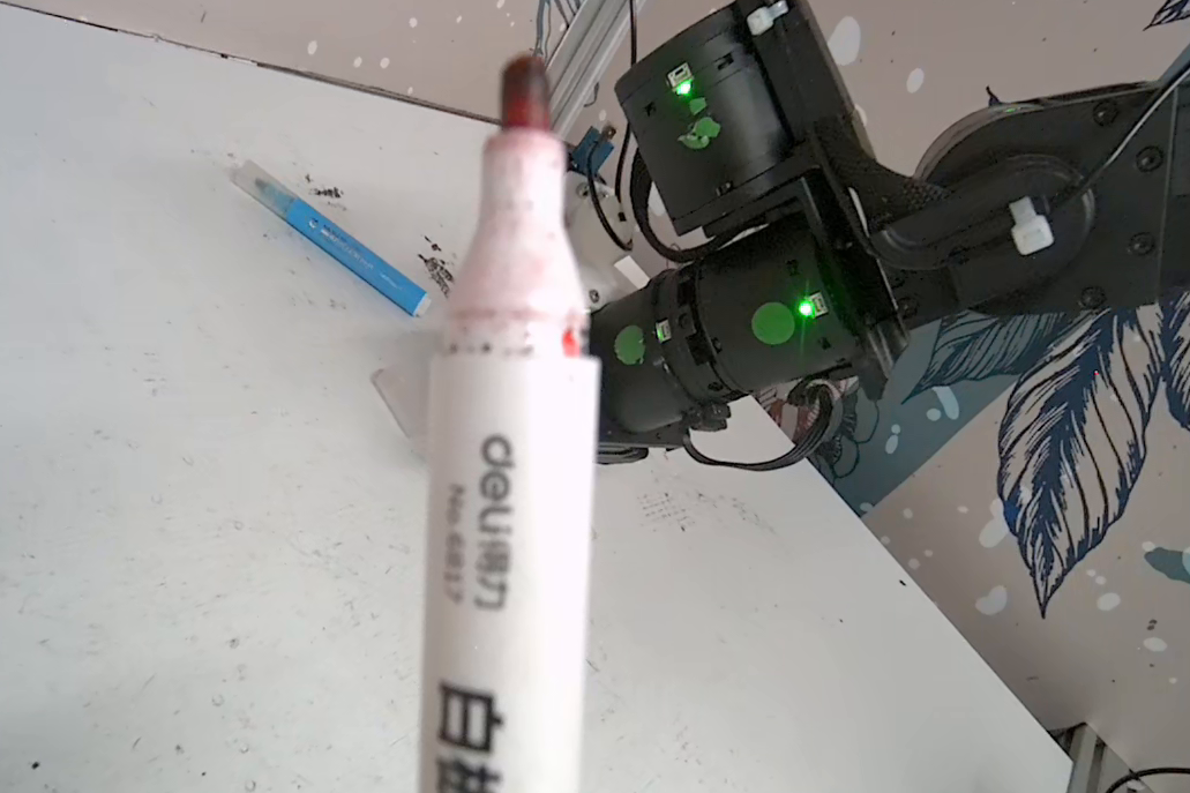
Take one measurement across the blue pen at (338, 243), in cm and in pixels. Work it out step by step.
Physical size ≈ 13.4 cm
Edges: (238, 168), (422, 307)
Size in the image = √((422 − 238)² + (307 − 168)²) = 231 px
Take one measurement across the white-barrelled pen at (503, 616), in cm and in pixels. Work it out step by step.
Physical size ≈ 1.4 cm
Edges: (426, 614), (585, 619)
Size in the image = √((585 − 426)² + (619 − 614)²) = 159 px
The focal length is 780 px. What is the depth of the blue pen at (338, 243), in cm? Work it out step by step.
Distance = focal length × physical size ÷ size in the image = 780 × 13.4 ÷ 231 = 45.2 cm
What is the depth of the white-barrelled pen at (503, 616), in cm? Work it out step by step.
Distance = focal length × physical size ÷ size in the image = 780 × 1.4 ÷ 159 = 6.9 cm
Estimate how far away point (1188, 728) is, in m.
0.570
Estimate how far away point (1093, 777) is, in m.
0.562
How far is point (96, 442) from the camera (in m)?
0.301
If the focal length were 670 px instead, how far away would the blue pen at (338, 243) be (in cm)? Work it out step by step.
Distance = focal length × physical size ÷ size in the image = 670 × 13.4 ÷ 231 = 38.9 cm
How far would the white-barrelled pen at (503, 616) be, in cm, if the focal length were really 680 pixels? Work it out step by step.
Distance = focal length × physical size ÷ size in the image = 680 × 1.4 ÷ 159 = 6.0 cm
